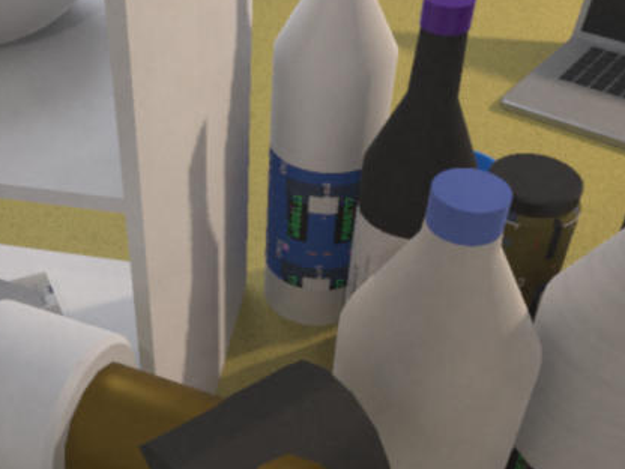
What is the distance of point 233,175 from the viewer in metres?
0.60

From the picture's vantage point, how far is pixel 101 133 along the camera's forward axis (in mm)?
404

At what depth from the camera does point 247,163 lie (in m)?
0.66

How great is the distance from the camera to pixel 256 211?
837 millimetres

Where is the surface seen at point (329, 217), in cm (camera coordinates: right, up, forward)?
(1.3, 1.3, 64.2)

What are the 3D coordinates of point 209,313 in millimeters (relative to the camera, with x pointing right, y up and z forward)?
(-71, -55, 572)

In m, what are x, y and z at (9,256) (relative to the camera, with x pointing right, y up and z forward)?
(-0.280, -0.020, 0.744)

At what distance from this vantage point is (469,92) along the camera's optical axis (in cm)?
105.6

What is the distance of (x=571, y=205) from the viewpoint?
0.62m

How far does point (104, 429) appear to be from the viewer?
29.8cm

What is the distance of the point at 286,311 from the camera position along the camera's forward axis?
2.336 feet

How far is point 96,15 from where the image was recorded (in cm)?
51.2
